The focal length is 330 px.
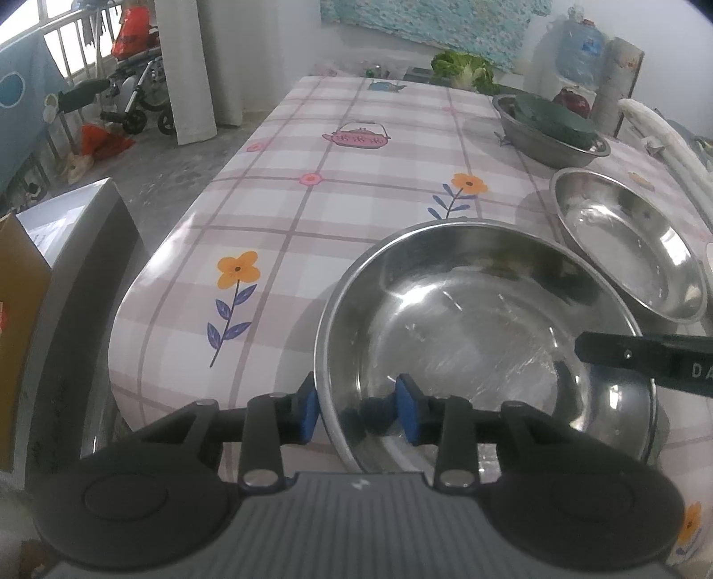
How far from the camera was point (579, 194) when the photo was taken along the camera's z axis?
0.915 ft

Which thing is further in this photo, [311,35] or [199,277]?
[311,35]

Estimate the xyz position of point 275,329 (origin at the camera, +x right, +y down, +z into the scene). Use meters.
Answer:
(-0.049, 0.015, 0.192)

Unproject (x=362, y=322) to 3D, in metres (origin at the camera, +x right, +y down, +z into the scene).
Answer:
(0.001, 0.010, 0.172)

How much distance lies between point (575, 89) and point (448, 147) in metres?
1.845

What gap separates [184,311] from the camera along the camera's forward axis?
7.73 inches

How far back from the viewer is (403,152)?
325 mm

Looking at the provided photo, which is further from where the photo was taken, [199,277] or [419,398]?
[199,277]

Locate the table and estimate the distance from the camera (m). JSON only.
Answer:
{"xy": [356, 187], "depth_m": 0.282}

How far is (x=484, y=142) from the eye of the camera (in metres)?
0.356

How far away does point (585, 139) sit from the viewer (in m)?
0.296

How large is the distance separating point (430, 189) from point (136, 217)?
1.193 m

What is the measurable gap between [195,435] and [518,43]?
231.1 cm

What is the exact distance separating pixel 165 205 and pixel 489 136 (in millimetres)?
1135

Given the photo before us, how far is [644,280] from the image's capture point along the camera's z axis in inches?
8.93

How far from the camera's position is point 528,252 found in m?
0.189

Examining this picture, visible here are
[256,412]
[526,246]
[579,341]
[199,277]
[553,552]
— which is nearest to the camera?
[553,552]

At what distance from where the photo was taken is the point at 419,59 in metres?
1.634
